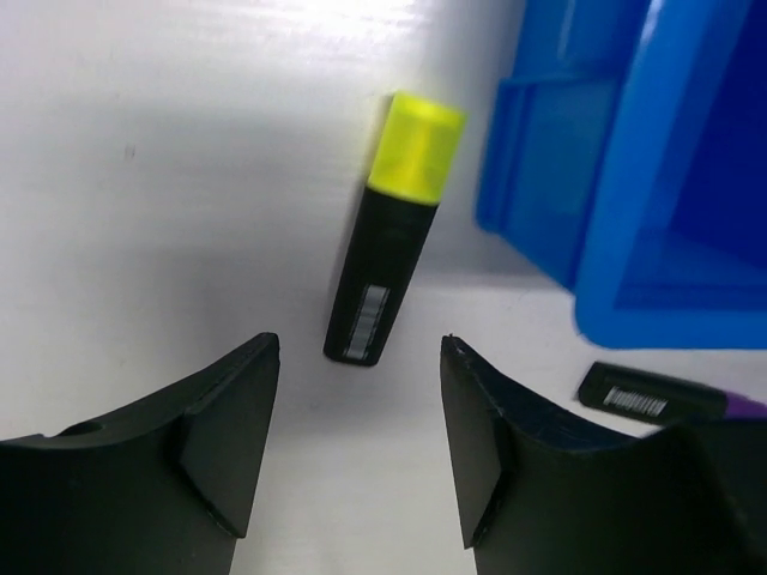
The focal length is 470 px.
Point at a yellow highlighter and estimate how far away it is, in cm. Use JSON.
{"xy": [422, 128], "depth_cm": 15.4}
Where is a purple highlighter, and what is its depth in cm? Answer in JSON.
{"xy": [651, 398], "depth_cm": 22.5}
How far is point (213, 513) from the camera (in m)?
0.094
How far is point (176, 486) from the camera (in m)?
0.077
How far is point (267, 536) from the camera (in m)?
0.243
